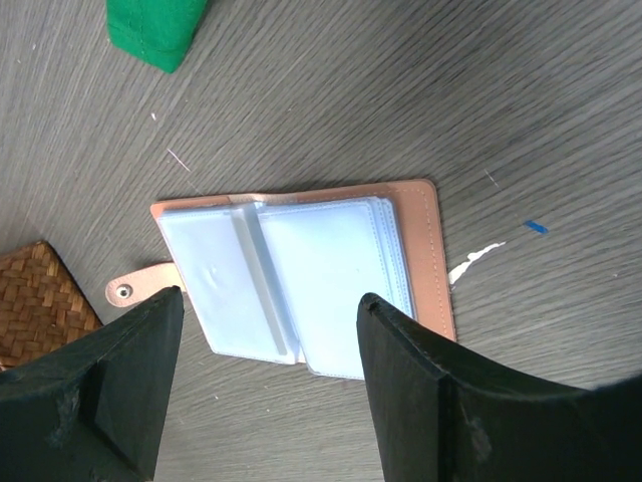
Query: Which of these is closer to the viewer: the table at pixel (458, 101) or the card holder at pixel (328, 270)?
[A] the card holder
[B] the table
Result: [B]
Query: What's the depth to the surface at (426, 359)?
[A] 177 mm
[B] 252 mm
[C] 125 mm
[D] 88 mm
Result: [D]
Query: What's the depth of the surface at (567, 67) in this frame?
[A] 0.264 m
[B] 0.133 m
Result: [B]
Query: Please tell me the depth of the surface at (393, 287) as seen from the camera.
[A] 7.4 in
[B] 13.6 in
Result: [A]
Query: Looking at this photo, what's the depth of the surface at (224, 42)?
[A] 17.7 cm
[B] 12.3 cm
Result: [A]
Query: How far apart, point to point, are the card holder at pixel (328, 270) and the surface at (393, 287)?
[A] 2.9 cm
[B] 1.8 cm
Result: [A]
